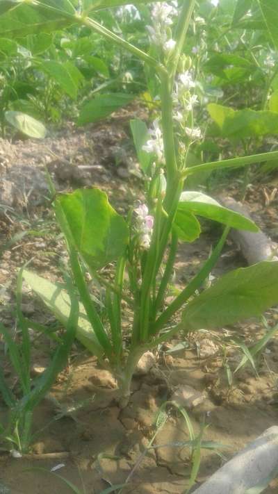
- Let me know the length of the small stone at <187, 397>.
- 25 mm
- Determine whether the small stone at <187, 397> is narrower than 30 mm.
- yep
- Can I get the width of the white flower cluster at <185, 101>?
- 16 mm
- Estimate the actual length of the broad green leaf at <63, 308>.
- 83 mm
- how far is the white flower cluster at <185, 101> from the small stone at <187, 397> in real life
- 230 mm
- How far into the scene is the broad green leaf at <63, 308>, counting from the camera?
- 606 mm
